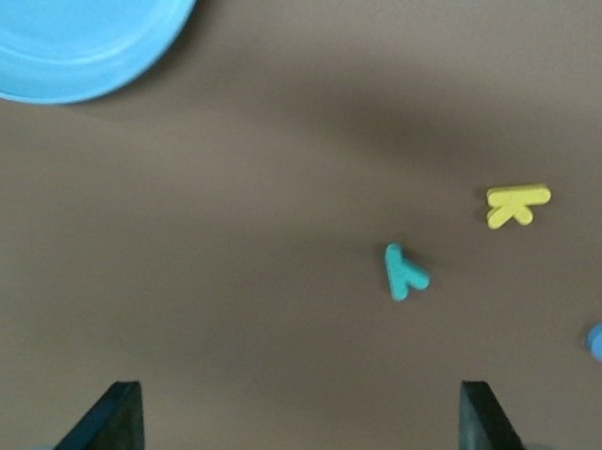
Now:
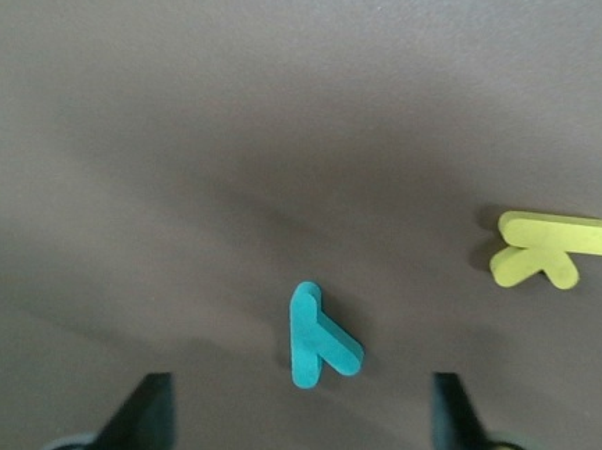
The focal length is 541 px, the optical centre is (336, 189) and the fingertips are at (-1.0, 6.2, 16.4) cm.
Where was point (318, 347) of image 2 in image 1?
[404, 276]
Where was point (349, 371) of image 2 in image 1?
[423, 286]
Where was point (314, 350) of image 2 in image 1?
[402, 278]
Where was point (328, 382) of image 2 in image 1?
[412, 294]
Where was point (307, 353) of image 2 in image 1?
[399, 280]
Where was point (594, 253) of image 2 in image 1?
[538, 203]
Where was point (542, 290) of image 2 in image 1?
[514, 227]
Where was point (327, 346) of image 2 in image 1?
[409, 275]
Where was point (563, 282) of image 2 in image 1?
[525, 221]
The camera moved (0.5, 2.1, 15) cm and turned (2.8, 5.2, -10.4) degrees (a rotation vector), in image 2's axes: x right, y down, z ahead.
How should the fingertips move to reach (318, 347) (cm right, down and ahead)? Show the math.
Match in image 1: (404, 276)
Lens distortion: small
Without the rotation = (404, 276) rotated by (-2.8, -5.2, 10.4) degrees = (336, 309)
Disparity in y = 309 - 347 = -38 px
Pixels from centre = 309 - 189 = 120 px
Depth = (focal length × move down - pixels from centre × move ahead) / disparity = (541 × 2.1 - 120 × 15) / (-38) = (1136.1 - 1800) / (-38) = -663.9 / (-38) = 17.5 cm
Right of the camera = (x - centre x) × depth / focal length = (318 - 336) × 17.5 / 541 = -0.6 cm
Down from the camera = (y - centre y) × depth / focal length = (347 - 189) × 17.5 / 541 = 5.1 cm
From the fingertips = (right, down, depth) - fingertips = (-0.6, 5.1, 17.5) - (-1.0, 6.2, 16.4) = (0.4, -1.1, 1.1) cm
If I closed now, would that point be between the fingertips? maybe
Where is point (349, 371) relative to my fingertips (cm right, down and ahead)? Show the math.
Match in image 1: (423, 286)
Lens distortion: small
Without the rotation = (423, 286) rotated by (-2.8, -5.2, 10.4) degrees = (353, 322)
Disparity in y = 322 - 371 = -49 px
Pixels from centre = 322 - 189 = 133 px
Depth = (focal length × move down - pixels from centre × move ahead) / disparity = (541 × 2.1 - 133 × 15) / (-49) = (1136.1 - 1995) / (-49) = -858.9 / (-49) = 17.5 cm
Right of the camera = (x - centre x) × depth / focal length = (349 - 336) × 17.5 / 541 = 0.4 cm
Down from the camera = (y - centre y) × depth / focal length = (371 - 189) × 17.5 / 541 = 5.9 cm
From the fingertips = (right, down, depth) - fingertips = (0.4, 5.9, 17.5) - (-1.0, 6.2, 16.4) = (1.4, -0.3, 1.1) cm
If I closed now, would that point be between the fingertips? maybe
